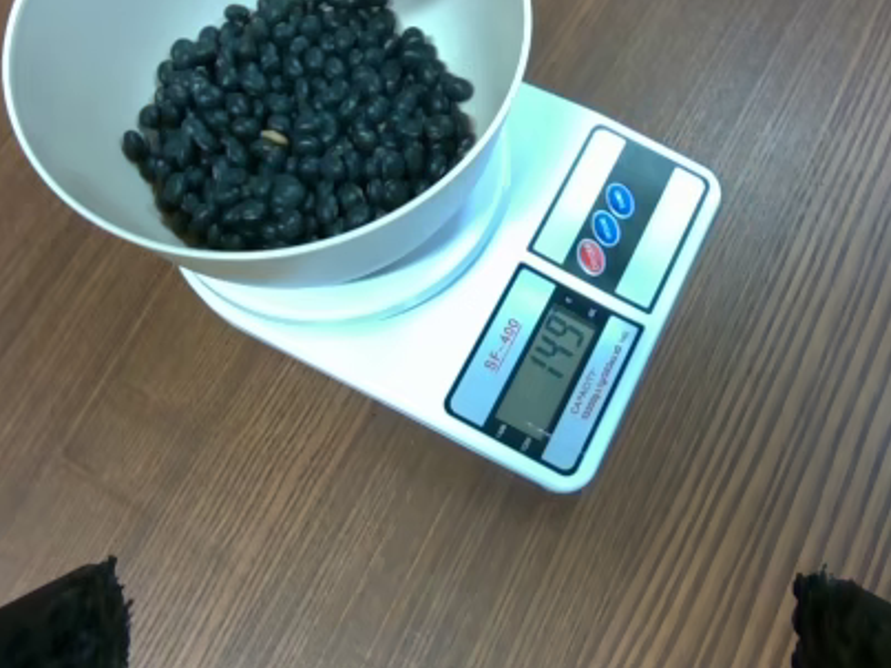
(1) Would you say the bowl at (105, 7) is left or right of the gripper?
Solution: Left
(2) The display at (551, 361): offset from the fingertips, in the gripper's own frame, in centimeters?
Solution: 2.9cm right / 5.3cm down / 17.9cm forward
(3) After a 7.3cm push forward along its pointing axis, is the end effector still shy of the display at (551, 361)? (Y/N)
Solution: Y
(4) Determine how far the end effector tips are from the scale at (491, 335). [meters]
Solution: 0.188m
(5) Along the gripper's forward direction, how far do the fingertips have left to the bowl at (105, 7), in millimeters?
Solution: 215mm
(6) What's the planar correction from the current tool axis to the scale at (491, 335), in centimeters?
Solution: 0.6cm right / 4.3cm down
